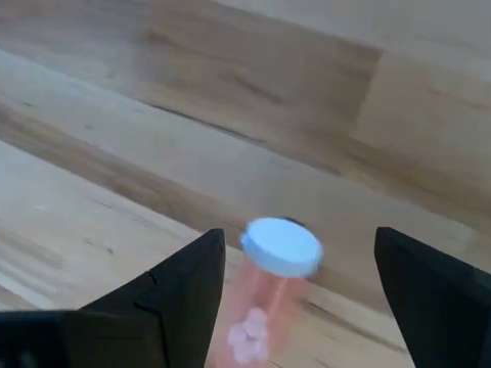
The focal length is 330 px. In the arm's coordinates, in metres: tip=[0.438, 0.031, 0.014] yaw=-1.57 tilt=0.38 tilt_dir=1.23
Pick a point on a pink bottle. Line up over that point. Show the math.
Pink bottle: pixel (281, 245)
Going straight down, the gripper lands at: (318, 223)
Gap right in the image ≈ -0.012 m
Gap up in the image ≈ -0.007 m
Image right, in the arm's axes = (cos(yaw), sin(yaw)) = (cos(-1.57), sin(-1.57)) = (0.001, -1.000)
Image up, in the arm's axes = (-sin(yaw), cos(yaw)) = (1.000, 0.001)
Move = gap right × image right + gap up × image up = -0.012 × (0.001, -1.000) + (-0.007) × (1.000, 0.001) = (-0.007, 0.012) m
Target = tip + move = (0.438, 0.031) + (-0.007, 0.012) = (0.431, 0.043) m
Length of the move = √((-0.007)² + 0.012²) = 0.014 m
Lined up already (within 0.02 m)? 0.014 < 0.02, so yes
